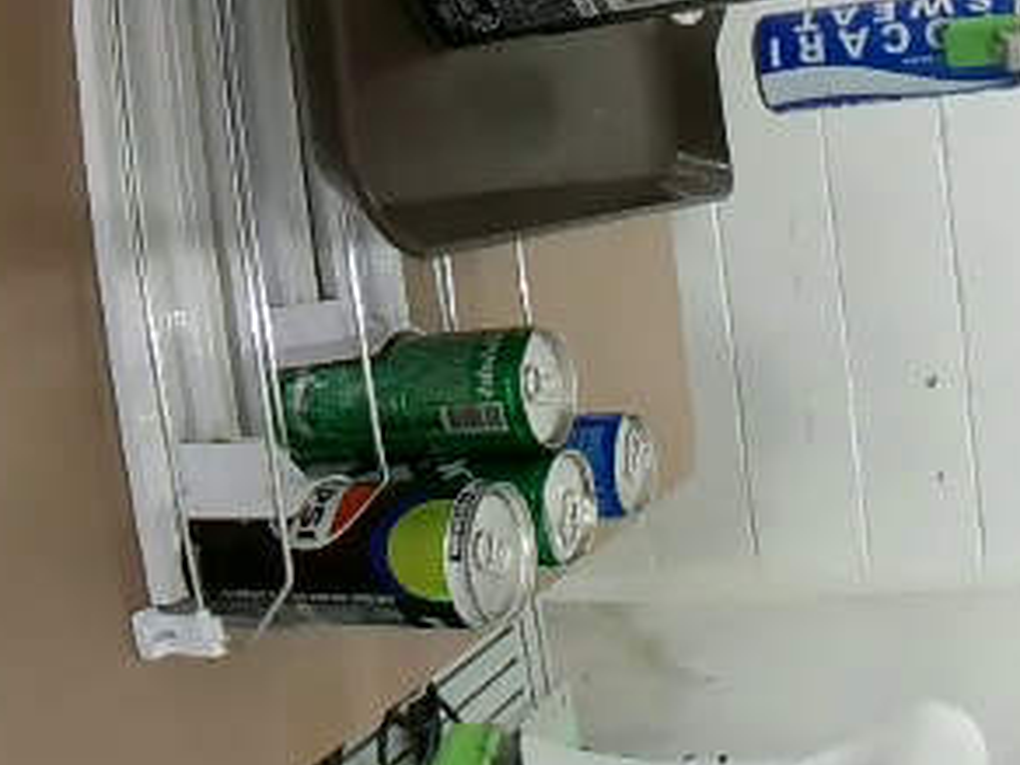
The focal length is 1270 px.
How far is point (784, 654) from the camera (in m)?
2.02
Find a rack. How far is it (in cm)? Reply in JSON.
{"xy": [239, 270], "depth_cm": 53.0}
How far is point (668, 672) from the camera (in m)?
2.10
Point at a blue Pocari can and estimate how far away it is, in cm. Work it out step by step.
Position in the image: (868, 50)
Opposite edges: (755, 67), (1019, 34)
Apparent span = sqrt((1019 - 755)^2 + (67 - 34)^2) = 266 px
True span ≈ 12.9 cm
Depth = focal length * true span / apparent span = 1270 * 12.9 / 266 = 61.6 cm
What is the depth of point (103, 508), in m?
0.45
